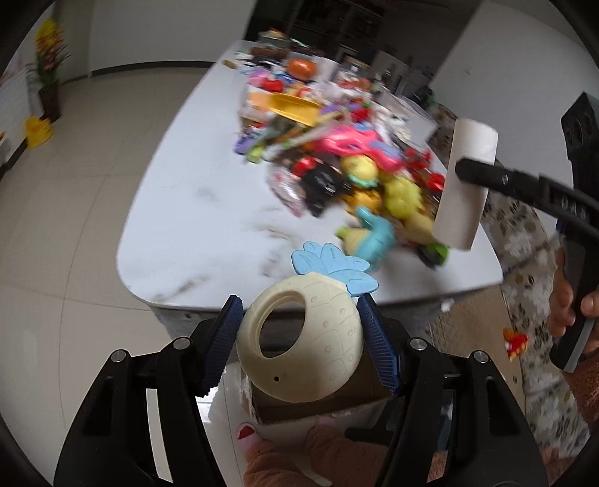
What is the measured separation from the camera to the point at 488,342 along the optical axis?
2.572 ft

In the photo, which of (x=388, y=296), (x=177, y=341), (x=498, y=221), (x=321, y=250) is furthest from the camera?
(x=498, y=221)

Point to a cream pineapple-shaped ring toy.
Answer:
(330, 337)

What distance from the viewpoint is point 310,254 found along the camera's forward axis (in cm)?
13.6

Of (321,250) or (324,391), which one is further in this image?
(321,250)

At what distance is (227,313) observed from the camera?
9.8 cm

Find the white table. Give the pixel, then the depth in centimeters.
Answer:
(195,210), 25.4 centimeters

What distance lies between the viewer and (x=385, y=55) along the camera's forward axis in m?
2.59

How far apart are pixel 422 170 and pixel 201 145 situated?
1.088ft

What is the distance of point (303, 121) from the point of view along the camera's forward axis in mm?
286

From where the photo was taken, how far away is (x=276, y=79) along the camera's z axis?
47.0cm

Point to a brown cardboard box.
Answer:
(318,405)

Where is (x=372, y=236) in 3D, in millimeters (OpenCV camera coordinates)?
(80, -8, 252)

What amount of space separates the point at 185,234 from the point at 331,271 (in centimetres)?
18.3

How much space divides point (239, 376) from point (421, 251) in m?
0.80

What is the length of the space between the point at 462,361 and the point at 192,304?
0.21 metres

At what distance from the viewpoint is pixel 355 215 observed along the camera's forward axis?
0.33 m

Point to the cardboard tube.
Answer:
[458, 211]

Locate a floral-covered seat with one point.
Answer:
[524,262]

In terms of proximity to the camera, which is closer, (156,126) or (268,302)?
(268,302)

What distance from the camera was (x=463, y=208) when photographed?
5.71 inches

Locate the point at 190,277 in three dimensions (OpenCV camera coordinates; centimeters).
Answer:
(-11.1, 3.4, 21.1)
